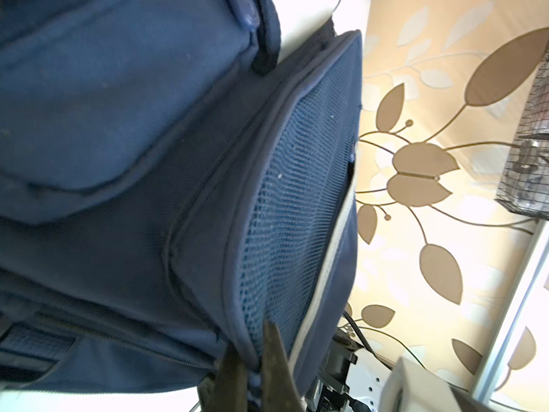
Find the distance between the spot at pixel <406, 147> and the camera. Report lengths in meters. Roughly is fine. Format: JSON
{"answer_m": 0.61}

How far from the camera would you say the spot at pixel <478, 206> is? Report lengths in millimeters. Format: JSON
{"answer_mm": 563}

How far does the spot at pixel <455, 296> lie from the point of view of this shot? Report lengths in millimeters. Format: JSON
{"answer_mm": 614}

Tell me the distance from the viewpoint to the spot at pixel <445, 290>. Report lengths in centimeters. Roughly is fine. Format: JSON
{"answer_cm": 62}

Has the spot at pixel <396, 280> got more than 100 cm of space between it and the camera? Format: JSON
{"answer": false}

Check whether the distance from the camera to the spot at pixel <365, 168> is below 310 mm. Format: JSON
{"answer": false}

